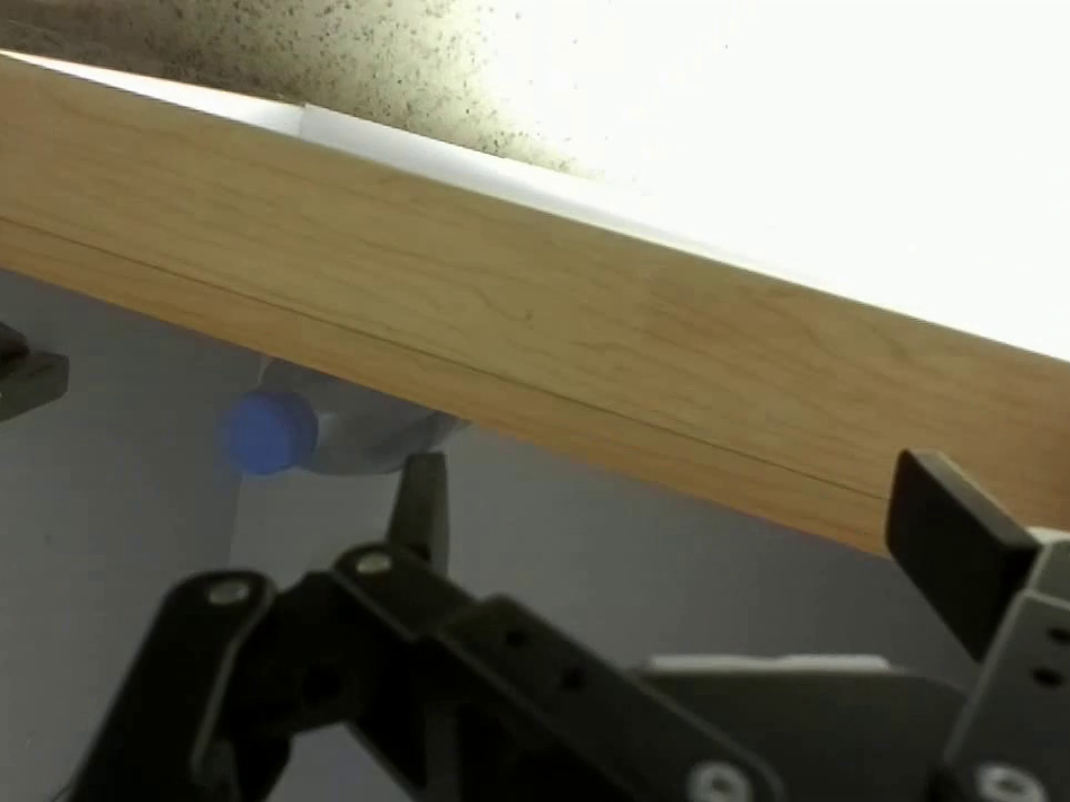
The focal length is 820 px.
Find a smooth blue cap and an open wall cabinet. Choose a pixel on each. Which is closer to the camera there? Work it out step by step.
Smooth blue cap: pixel (271, 433), depth ≈ 29.5 cm
Open wall cabinet: pixel (60, 535), depth ≈ 42.1 cm
Comparison: 29.5 < 42.1
Answer: smooth blue cap
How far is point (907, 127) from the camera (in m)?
0.462
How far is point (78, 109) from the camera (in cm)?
25.8
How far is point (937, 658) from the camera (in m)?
0.524
